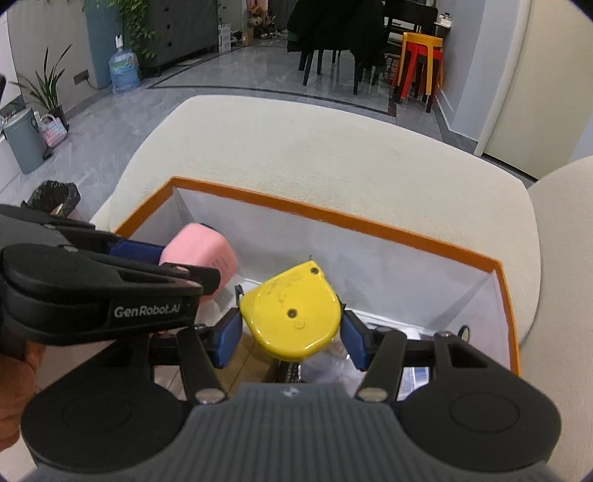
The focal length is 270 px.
Identify whichever of pixel (490, 235) and pixel (419, 90) lies farther from the camera.
pixel (419, 90)
Identify whichever of pixel (108, 353) and pixel (397, 233) lies farther from the camera.
pixel (397, 233)
Identify whichever of pixel (367, 28) and pixel (259, 88) lies farther from the camera.
pixel (259, 88)
What's the distance from my viewpoint to pixel (149, 64) (feet)? A rough figure will do.
approx. 6 ft
need distance pixel (490, 235) to pixel (108, 353)
Answer in feet. A rough figure will do.
approx. 1 ft
